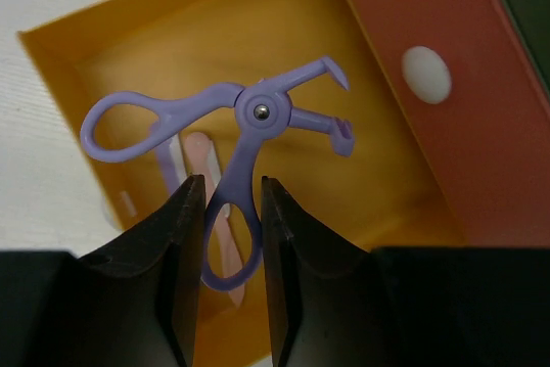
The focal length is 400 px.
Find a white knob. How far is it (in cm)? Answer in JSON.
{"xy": [425, 75], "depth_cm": 15.2}
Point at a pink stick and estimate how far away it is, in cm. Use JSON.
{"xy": [208, 167], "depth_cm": 24.2}
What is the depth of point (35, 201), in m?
0.23
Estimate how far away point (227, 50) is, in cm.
24.7
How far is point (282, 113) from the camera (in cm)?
14.5
